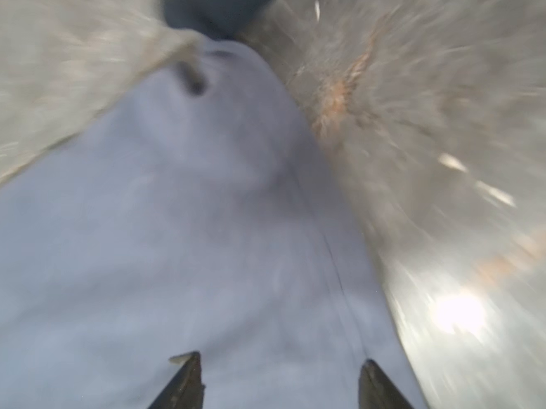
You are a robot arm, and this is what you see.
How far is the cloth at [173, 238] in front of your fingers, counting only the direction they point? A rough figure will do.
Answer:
~7 cm
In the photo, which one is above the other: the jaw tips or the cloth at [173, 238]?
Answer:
the cloth at [173, 238]
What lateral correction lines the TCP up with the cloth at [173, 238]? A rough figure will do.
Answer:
6 cm to the left
